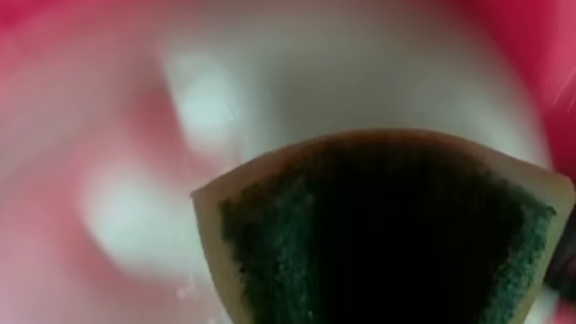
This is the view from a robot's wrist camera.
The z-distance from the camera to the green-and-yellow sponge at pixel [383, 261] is 6.9 centimeters.
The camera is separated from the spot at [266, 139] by 11.8 centimeters.
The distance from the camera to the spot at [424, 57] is 12.9 centimeters.
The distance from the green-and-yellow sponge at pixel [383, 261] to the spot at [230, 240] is 1.9 centimeters.
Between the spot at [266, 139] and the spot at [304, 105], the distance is 1.1 centimeters.
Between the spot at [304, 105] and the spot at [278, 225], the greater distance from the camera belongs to the spot at [304, 105].
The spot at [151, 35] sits 10.1 centimeters from the camera.
